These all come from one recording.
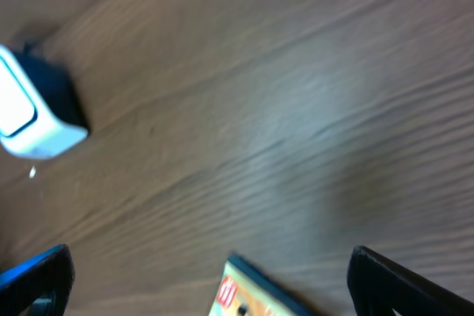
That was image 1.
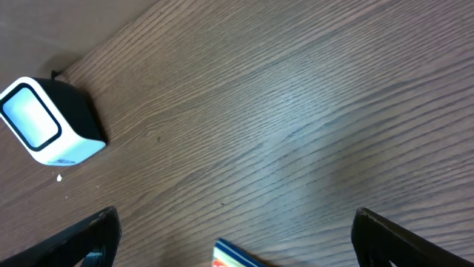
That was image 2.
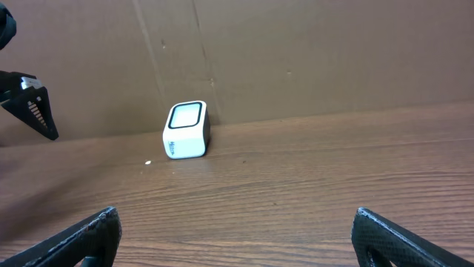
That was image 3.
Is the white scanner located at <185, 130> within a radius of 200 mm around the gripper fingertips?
no
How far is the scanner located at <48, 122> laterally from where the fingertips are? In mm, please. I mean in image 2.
260 mm to the left
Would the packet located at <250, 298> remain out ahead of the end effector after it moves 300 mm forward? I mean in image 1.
no
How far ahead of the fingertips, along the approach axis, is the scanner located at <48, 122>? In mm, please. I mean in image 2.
232 mm
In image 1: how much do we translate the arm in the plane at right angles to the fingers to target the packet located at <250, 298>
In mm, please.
42 mm to the right, 186 mm down
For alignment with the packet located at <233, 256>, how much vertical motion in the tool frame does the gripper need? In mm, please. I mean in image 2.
206 mm down
